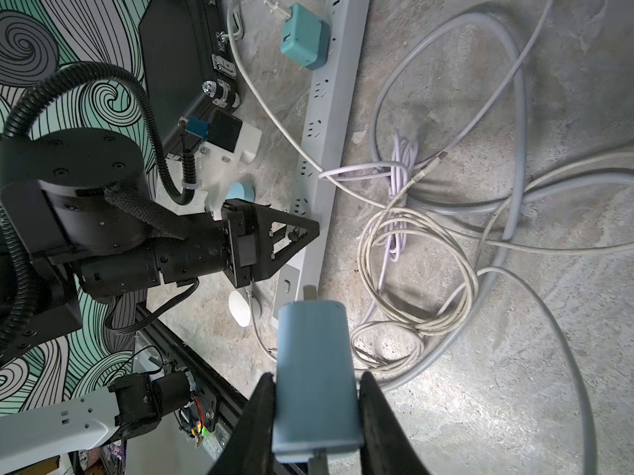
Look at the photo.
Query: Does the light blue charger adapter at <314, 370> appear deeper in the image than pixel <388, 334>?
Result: No.
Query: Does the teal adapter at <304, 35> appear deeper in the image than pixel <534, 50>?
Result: Yes.
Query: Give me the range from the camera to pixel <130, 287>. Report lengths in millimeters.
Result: 217 millimeters.
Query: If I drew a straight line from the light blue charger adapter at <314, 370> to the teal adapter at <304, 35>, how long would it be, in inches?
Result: 11.8 inches.
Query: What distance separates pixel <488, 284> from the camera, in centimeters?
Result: 24.1 centimeters.
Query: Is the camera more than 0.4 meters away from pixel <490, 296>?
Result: No.
